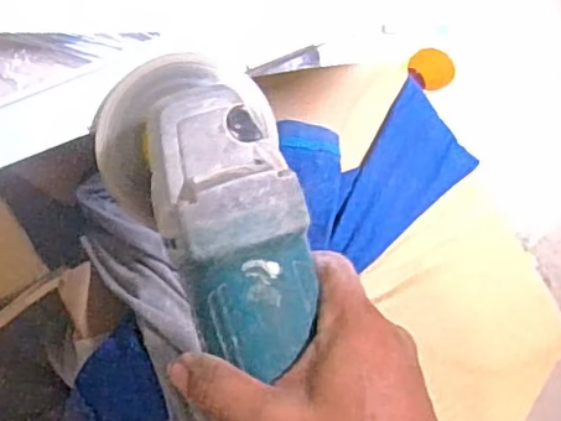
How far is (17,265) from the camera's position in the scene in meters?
0.515

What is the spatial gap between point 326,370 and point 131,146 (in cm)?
15.2

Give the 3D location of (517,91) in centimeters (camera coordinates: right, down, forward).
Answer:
(33.0, -17.8, 108.1)

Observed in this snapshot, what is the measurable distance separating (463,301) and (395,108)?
0.164 metres

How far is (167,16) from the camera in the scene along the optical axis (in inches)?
37.41

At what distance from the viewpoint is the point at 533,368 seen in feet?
2.059

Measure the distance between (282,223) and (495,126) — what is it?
2.666 ft

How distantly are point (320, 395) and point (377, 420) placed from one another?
0.075ft

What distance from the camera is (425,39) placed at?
1056mm

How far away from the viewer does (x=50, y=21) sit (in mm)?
912

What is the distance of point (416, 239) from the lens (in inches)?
23.41

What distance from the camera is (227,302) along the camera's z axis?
12.65 inches

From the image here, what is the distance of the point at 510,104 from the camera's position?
1.078 metres

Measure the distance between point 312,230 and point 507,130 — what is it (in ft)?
2.028

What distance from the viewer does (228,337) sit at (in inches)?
12.75

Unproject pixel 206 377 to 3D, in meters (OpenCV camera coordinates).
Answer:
(-0.035, 0.073, 0.320)

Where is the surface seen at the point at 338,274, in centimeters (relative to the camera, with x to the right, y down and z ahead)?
(2.4, 2.8, 34.0)
